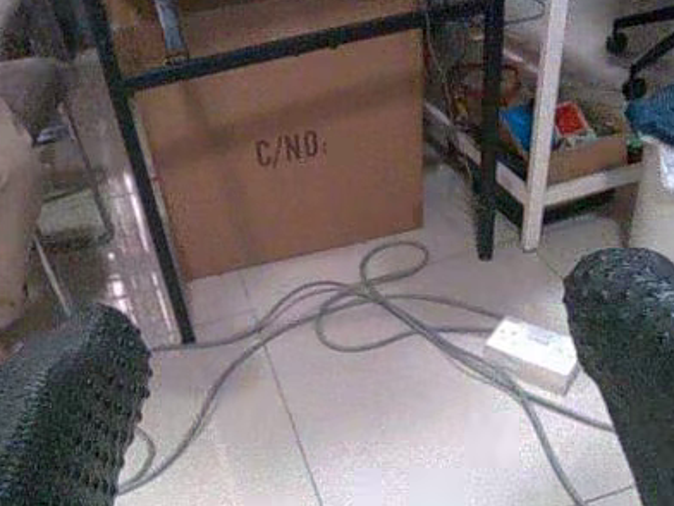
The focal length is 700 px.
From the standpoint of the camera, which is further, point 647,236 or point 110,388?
point 647,236

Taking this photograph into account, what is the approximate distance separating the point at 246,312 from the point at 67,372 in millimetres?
1206

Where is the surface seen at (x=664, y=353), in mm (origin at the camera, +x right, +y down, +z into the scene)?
(35, 11, 76)

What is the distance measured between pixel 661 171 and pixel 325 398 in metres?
0.620

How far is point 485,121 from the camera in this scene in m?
1.199

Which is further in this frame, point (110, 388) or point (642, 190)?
point (642, 190)

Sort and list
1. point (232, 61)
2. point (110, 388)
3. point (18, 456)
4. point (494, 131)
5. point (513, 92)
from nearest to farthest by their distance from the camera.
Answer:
1. point (18, 456)
2. point (110, 388)
3. point (232, 61)
4. point (494, 131)
5. point (513, 92)

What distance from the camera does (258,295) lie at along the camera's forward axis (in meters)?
1.305

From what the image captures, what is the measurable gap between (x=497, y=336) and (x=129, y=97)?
26.61 inches

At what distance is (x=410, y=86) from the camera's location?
124.4cm

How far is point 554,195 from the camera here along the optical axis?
4.264 feet

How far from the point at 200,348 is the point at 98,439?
115.2 centimetres

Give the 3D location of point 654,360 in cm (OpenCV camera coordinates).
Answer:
(3.4, 1.2, 7.7)

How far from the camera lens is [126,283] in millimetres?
1365

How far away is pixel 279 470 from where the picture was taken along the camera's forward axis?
3.275 ft

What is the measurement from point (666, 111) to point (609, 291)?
3.708 ft

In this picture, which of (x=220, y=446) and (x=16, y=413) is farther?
(x=220, y=446)

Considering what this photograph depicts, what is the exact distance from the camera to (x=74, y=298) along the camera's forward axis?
134.1 cm

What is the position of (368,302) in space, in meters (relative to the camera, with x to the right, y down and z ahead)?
(0.057, 0.090, 1.270)

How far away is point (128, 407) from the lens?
9.3 cm

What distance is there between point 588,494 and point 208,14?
86.4 centimetres

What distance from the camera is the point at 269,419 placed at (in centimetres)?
107.3

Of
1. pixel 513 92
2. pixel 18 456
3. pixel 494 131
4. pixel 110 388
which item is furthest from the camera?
pixel 513 92
